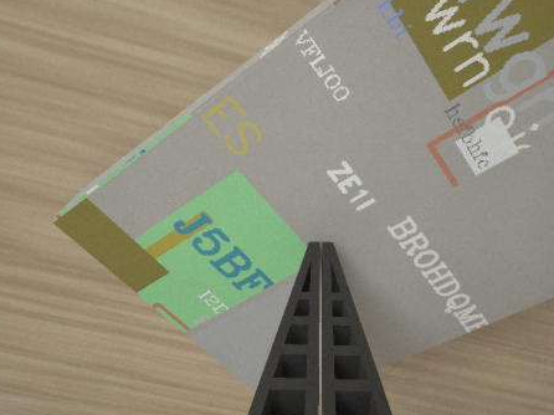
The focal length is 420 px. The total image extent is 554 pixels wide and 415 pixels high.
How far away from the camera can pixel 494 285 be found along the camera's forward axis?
0.136 metres

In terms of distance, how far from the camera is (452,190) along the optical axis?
0.119 m

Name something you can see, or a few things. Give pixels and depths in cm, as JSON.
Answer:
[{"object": "book", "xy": [427, 136], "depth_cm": 11.1}]

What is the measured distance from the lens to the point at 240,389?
0.215m

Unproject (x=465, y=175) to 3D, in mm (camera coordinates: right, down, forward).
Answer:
(54, -9, 116)

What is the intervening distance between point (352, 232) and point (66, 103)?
103 millimetres

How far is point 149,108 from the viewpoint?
0.453 ft

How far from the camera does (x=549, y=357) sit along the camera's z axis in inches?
7.15

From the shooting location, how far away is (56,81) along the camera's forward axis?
5.37 inches

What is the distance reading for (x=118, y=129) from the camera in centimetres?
14.3

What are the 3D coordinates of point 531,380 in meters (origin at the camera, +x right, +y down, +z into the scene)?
(0.118, 0.080, 0.191)

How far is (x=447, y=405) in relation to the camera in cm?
20.7
